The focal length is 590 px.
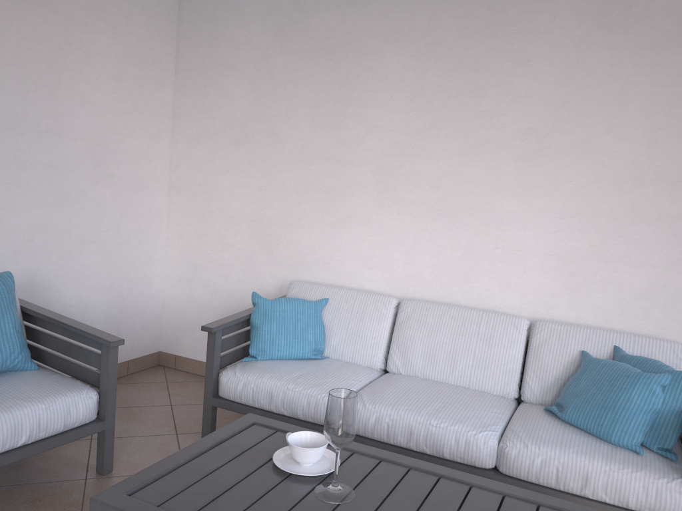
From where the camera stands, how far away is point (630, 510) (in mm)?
2114

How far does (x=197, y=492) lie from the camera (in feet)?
5.13

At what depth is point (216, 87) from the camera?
3728 millimetres

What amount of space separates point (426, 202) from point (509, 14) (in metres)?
1.02

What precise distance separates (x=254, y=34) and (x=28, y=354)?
7.28 ft

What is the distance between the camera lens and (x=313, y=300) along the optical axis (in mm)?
3262

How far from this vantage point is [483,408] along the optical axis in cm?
256

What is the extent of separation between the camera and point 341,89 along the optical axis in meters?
3.37

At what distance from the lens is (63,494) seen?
7.72 ft

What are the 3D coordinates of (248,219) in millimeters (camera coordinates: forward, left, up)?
(3688, 580, 222)

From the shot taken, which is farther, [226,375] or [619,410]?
[226,375]

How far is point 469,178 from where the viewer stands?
3089 millimetres

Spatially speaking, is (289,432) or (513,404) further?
(513,404)

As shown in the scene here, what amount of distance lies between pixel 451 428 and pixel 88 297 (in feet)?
7.35

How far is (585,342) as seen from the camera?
8.82 feet

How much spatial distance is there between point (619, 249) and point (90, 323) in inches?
114

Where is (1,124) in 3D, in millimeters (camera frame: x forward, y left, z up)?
(2842, 1633, 633)

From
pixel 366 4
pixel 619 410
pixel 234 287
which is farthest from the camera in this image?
pixel 234 287

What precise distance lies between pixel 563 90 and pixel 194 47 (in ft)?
7.46

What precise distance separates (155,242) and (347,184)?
4.57 feet

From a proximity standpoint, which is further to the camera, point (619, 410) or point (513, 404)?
point (513, 404)

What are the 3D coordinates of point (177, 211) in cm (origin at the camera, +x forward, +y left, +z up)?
(392, 109, 29)

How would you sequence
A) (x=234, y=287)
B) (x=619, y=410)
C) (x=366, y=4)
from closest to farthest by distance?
(x=619, y=410), (x=366, y=4), (x=234, y=287)
